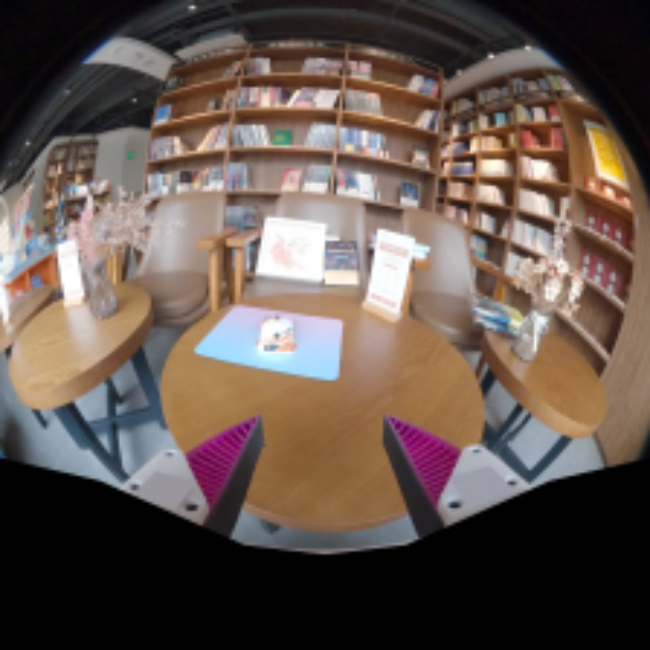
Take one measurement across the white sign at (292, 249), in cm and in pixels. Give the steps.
Real size ≈ 27.4 cm
Edge pixels: (262, 246), (322, 252)
Apparent size = √((322 - 262)² + (252 - 246)²) = 60 px
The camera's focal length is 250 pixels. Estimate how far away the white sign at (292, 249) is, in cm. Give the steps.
Distance from the camera = focal length × real size / apparent size = 250 × 27.4 / 60 = 114.2 cm
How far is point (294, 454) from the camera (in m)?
0.278
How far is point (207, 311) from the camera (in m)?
0.950
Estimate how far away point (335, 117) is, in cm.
153.6
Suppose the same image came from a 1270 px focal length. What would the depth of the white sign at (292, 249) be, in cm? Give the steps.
Distance from the camera = focal length × real size / apparent size = 1270 × 27.4 / 60 = 580.0 cm
